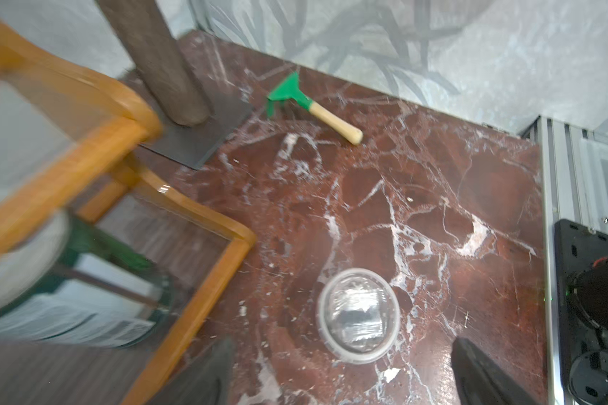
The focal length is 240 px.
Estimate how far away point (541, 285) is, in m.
0.289
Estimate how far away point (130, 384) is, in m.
0.215
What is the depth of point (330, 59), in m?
0.517
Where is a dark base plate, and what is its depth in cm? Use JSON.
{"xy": [184, 144], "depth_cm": 35.0}
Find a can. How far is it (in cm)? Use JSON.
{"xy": [81, 291], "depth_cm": 14.9}
